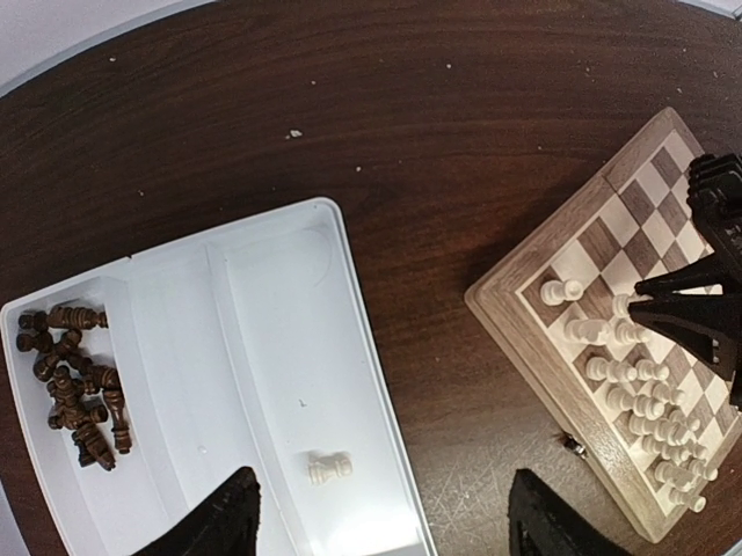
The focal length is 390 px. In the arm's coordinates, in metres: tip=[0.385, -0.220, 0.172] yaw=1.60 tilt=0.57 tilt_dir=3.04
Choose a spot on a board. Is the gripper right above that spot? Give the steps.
Board: at (624, 231)
Spot straight below the gripper: (365, 404)
Offset right in the picture ~ 0.192 m
Offset up in the picture ~ 0.120 m
Picture right, in the arm's axes = (cos(yaw), sin(yaw)) = (cos(1.60), sin(1.60)) = (-0.029, 1.000)
Picture up, in the arm's axes = (-sin(yaw), cos(yaw)) = (-1.000, -0.029)
Move = offset right * picture right + offset up * picture up = 0.192 * (-0.029, 1.000) + 0.120 * (-1.000, -0.029) = (-0.126, 0.189) m
Goal = tip + move = (0.385, -0.220) + (-0.126, 0.189) = (0.259, -0.031) m
Length of the move = sqrt((-0.126)**2 + 0.189**2) = 0.227 m
Lined up (within 0.02 m)? 0.227 >= 0.02, so no
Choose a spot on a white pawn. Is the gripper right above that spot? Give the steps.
White pawn: at (558, 292)
Spot straight below the gripper: (365, 404)
Offset right in the picture ~ 0.121 m
Offset up in the picture ~ 0.071 m
Picture right, in the arm's axes = (cos(yaw), sin(yaw)) = (cos(1.60), sin(1.60)) = (-0.029, 1.000)
Picture up, in the arm's axes = (-sin(yaw), cos(yaw)) = (-1.000, -0.029)
Move = offset right * picture right + offset up * picture up = 0.121 * (-0.029, 1.000) + 0.071 * (-1.000, -0.029) = (-0.075, 0.119) m
Goal = tip + move = (0.385, -0.220) + (-0.075, 0.119) = (0.310, -0.101) m
Length of the move = sqrt((-0.075)**2 + 0.119**2) = 0.141 m
Lined up (within 0.02 m)? 0.141 >= 0.02, so no
